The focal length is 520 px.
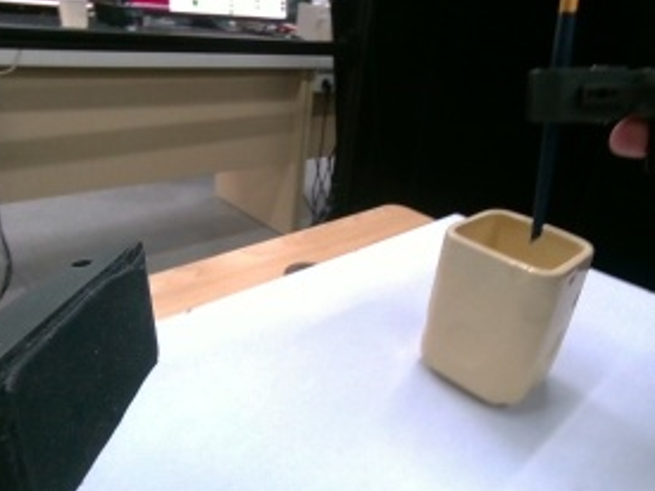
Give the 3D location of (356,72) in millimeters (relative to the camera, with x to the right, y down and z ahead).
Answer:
(85, -498, 1498)

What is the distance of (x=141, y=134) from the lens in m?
1.602

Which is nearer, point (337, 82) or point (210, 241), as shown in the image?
point (337, 82)

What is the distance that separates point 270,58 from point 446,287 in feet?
5.100

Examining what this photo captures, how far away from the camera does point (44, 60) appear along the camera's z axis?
1337mm

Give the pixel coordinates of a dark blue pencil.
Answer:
(544, 172)

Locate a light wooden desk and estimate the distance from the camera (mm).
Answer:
[89,101], 1464 mm

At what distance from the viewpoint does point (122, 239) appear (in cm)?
204.7

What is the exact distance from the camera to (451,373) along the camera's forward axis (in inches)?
14.25

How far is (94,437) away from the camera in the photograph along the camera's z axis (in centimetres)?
7.6

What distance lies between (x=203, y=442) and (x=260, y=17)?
6.663 ft

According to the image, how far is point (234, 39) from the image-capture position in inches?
49.46

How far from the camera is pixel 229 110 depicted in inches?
69.44

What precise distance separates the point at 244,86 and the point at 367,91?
478 mm

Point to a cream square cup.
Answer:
[503,301]

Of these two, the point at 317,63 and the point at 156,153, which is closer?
the point at 156,153

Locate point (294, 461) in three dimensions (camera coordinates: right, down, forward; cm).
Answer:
(-1.9, 12.6, 29.9)

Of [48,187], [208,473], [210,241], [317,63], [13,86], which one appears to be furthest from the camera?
[210,241]

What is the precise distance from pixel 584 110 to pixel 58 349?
23.4 cm

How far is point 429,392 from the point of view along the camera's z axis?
0.362m
